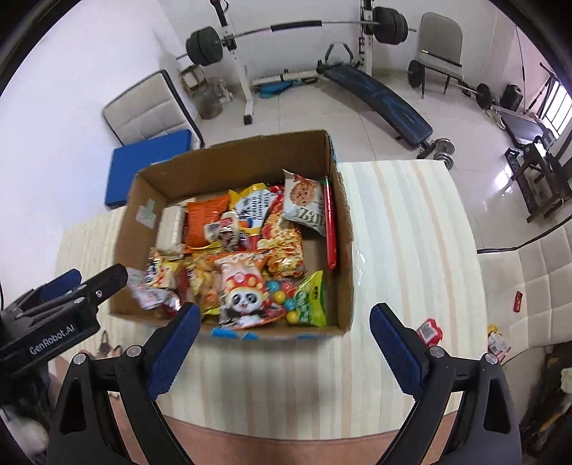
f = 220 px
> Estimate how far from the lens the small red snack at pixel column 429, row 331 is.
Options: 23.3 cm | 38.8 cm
23.3 cm
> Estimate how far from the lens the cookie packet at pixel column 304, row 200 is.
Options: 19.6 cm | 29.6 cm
29.6 cm
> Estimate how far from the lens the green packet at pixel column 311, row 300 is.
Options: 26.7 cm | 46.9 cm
26.7 cm
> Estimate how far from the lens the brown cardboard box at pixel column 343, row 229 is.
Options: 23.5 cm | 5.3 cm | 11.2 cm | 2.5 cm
23.5 cm
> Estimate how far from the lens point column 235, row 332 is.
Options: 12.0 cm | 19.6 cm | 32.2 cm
19.6 cm
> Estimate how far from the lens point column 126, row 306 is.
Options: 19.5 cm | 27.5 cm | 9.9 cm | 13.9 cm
27.5 cm
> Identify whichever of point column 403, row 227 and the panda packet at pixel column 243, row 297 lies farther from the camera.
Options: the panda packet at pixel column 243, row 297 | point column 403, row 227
point column 403, row 227
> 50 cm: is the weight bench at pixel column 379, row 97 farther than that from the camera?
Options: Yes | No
Yes
